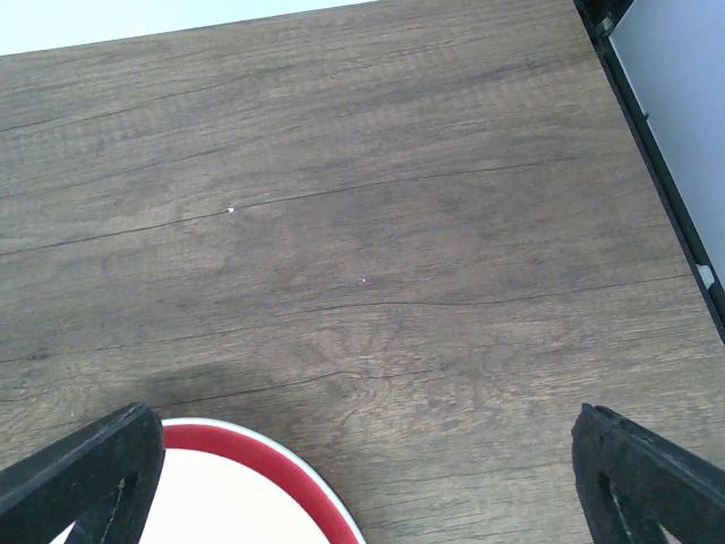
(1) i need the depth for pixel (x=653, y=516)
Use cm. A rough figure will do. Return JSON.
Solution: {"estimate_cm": 7}
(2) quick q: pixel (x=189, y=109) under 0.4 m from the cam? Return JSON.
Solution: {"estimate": true}
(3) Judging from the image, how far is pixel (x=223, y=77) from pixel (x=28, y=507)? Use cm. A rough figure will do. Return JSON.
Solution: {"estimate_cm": 34}
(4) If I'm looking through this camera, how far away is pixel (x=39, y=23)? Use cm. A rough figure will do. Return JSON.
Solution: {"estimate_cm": 33}
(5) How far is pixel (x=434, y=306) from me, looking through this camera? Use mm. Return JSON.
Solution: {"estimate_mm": 287}
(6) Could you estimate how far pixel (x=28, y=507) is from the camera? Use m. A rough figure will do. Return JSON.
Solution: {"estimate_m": 0.06}
